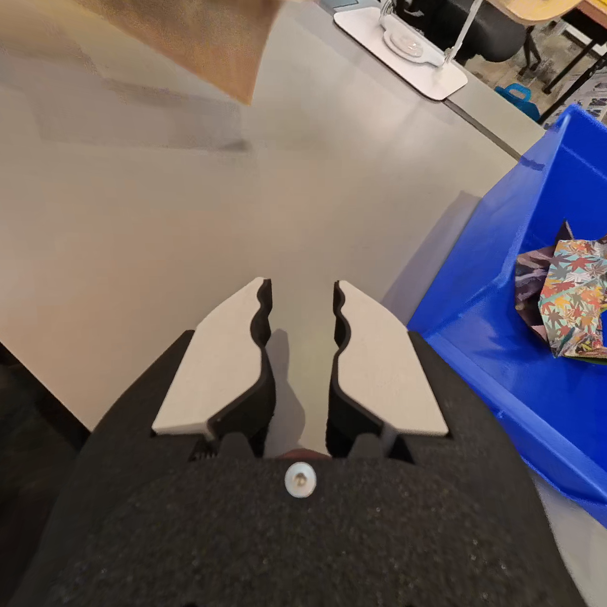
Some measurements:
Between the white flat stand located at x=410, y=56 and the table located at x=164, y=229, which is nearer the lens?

the table

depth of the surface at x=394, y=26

around 44.7 centimetres

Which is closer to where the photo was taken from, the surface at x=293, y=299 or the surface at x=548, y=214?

the surface at x=293, y=299

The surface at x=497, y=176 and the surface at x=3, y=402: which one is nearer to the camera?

the surface at x=3, y=402

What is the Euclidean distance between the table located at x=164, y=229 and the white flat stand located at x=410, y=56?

around 50.5 centimetres

